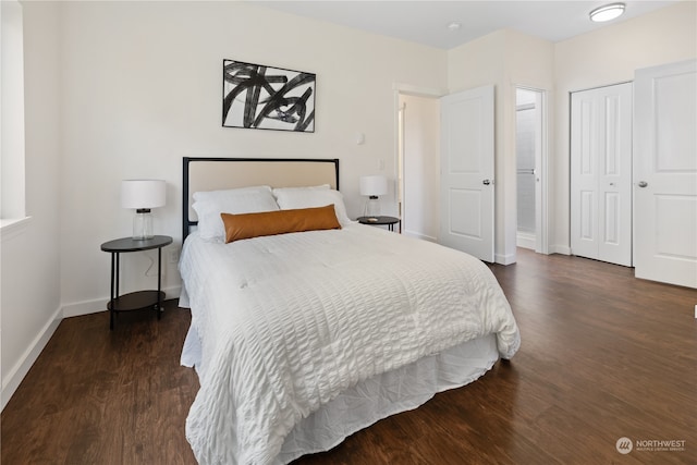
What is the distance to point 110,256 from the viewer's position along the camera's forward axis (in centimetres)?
298

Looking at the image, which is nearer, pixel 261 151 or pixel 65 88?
pixel 65 88

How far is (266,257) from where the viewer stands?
204 centimetres

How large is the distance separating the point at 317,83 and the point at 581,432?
3.53 m

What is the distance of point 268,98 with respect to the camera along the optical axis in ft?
11.5

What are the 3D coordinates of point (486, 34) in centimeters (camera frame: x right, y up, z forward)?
(159, 229, 422)

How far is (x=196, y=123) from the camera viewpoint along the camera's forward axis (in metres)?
3.22

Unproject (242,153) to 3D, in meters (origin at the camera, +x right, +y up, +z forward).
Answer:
(-1.00, 0.75, 3.45)

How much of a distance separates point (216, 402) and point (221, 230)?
1.72m

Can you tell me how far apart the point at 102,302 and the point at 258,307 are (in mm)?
2344

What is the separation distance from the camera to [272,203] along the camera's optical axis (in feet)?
10.1

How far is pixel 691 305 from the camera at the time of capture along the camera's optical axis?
2.87 metres

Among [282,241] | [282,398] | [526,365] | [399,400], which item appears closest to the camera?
[282,398]

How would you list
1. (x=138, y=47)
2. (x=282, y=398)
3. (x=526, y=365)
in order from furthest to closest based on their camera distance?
(x=138, y=47) > (x=526, y=365) > (x=282, y=398)

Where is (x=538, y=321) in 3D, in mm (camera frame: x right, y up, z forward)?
(1375, -646, 2643)

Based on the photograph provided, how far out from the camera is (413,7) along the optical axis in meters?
3.53

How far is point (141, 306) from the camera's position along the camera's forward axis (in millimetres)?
2654

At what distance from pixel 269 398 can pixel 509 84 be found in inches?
167

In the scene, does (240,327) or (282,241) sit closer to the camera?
(240,327)

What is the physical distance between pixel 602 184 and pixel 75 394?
520 cm

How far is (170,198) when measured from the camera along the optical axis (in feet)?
10.4

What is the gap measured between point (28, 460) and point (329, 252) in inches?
60.0

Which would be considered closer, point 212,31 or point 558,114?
point 212,31
